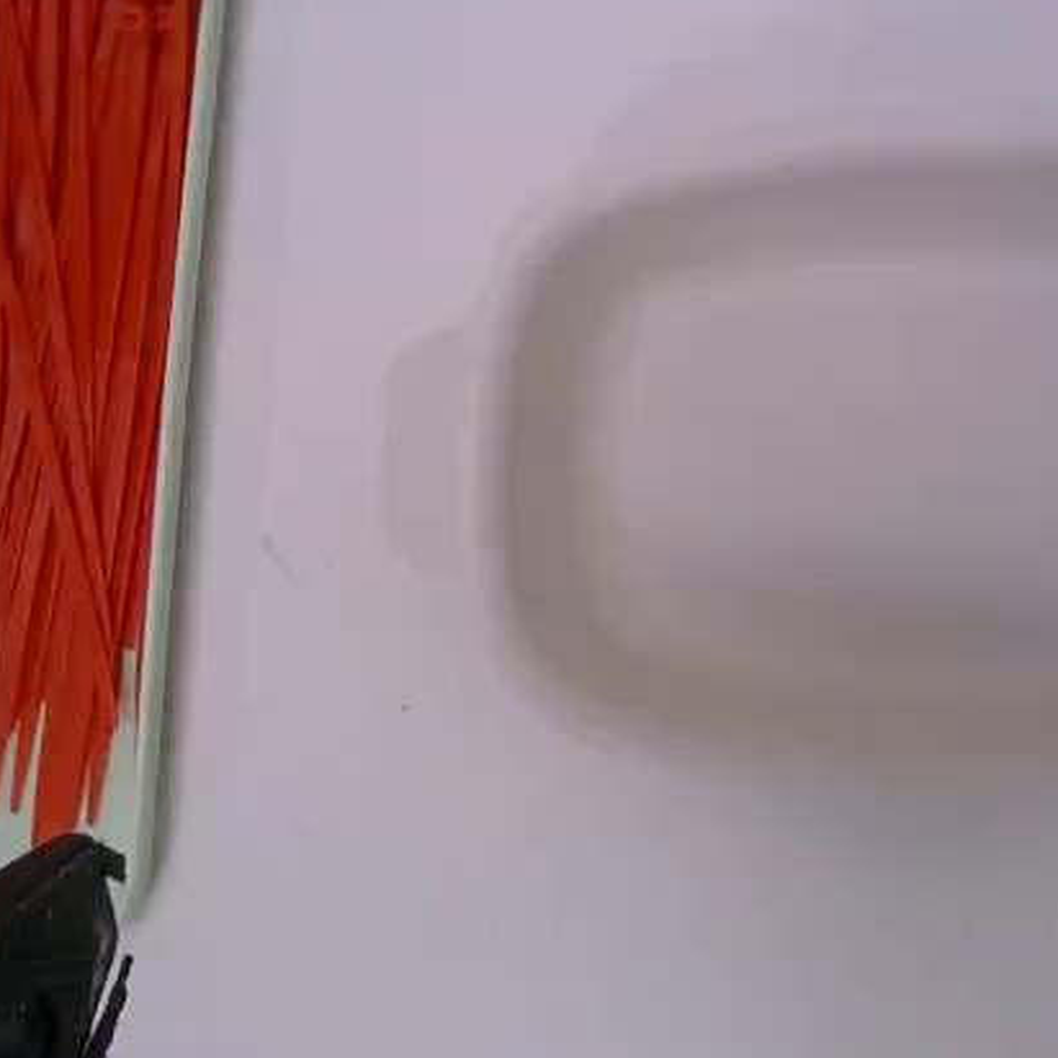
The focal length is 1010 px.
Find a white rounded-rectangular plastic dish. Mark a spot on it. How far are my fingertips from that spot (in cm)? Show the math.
Where the fingertips would meet: pixel (597, 889), depth: about 9.5 cm
White rounded-rectangular plastic dish: pixel (549, 482), depth: about 26.5 cm
Forward = object depth - fingertip depth = 26.5 - 9.5 = 17.0 cm
Right of the fingertips: about -1.1 cm
Down from the fingertips: about -4.4 cm
Total distance = sqrt(forward^2 + right^2 + down^2) = sqrt(17.0^2 + (-1.1)^2 + (-4.4)^2) = 17.6 cm
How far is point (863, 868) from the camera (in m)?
0.253
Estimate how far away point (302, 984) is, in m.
0.295
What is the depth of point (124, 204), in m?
0.312
